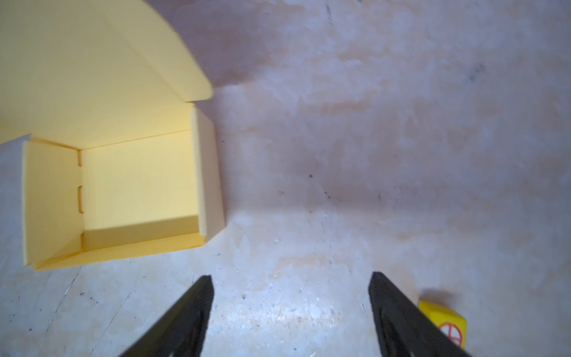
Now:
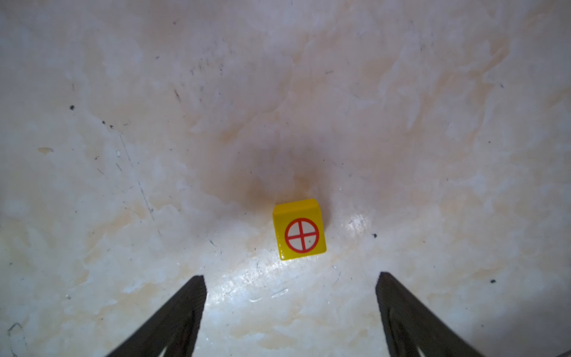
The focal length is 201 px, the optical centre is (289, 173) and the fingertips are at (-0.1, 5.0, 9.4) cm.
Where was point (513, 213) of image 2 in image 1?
out of view
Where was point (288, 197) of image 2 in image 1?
[431, 296]
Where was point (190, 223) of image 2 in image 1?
[353, 284]
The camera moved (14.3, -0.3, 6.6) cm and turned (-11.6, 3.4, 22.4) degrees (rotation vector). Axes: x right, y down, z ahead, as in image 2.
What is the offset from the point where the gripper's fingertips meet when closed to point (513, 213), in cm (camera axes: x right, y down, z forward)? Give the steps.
Same point in image 1: out of view, so can't triangulate
Depth ≈ 14.1 cm
Right of the camera ≈ 15.8 cm
Down from the camera ≈ 2.6 cm
From the fingertips = (right, down, depth) − fingertips = (15.8, 2.6, 14.1) − (-0.1, 5.0, 9.4) = (15.9, -2.4, 4.7) cm
Between the fingers? no
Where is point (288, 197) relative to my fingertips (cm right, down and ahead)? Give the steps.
Same point in image 1: (431, 296)
Lens distortion: small
Corrected for the turn = (431, 296) rotated by (11.6, -3.4, -22.4) degrees = (430, 191)
Shift in x = 430 − 288 = 142 px
Pixels from centre = 430 − 289 = 141 px
Depth = (focal length × move right − pixels from centre × move ahead) ÷ shift = (201 × 14.3 − 141 × 6.6) ÷ 142 = (2874.3 − 930.6) ÷ 142 = 1943.7 ÷ 142 = 13.7 cm
Right of the camera ≈ 0.0 cm
Down from the camera ≈ 1.5 cm
From the fingertips = (right, down, depth) − fingertips = (0.0, 1.5, 13.7) − (-0.1, 5.0, 9.4) = (0.1, -3.5, 4.3) cm
Between the fingers? no
